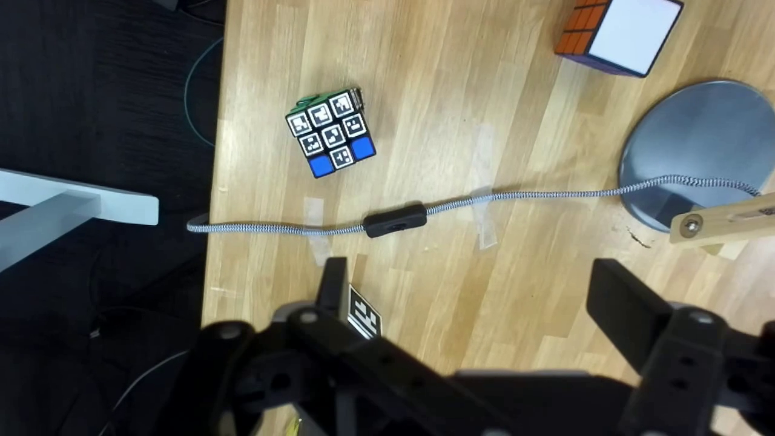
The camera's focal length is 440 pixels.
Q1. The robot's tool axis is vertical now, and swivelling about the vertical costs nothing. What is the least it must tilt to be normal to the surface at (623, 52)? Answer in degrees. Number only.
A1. 1

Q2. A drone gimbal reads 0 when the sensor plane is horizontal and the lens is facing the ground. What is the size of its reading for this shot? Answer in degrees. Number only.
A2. 21

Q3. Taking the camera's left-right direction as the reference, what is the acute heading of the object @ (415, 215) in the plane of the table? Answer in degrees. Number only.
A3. 13

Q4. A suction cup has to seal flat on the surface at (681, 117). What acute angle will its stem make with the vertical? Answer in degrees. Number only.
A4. 1

